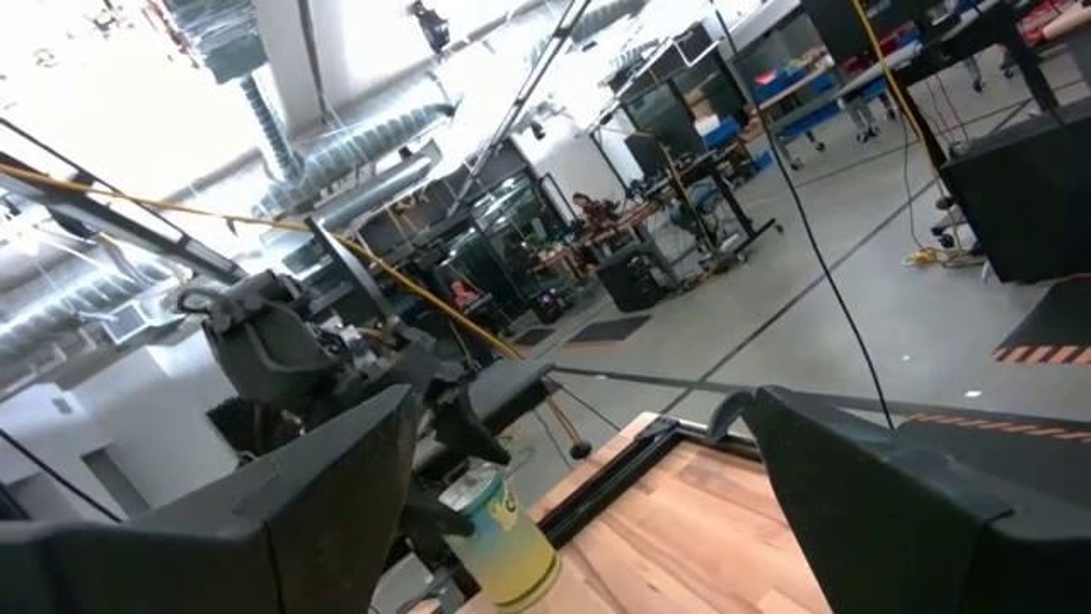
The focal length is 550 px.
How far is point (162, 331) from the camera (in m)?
4.415
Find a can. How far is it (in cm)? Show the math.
Pixel: (508, 556)
Opposite edges: (462, 562), (529, 518)
Apparent size = √((529 - 462)² + (562 - 518)²) = 80 px
True size ≈ 6.2 cm
Depth = focal length × true size / apparent size = 550 × 6.2 / 80 = 42.6 cm
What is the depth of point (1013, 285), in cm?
219.6
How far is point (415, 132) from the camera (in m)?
4.937
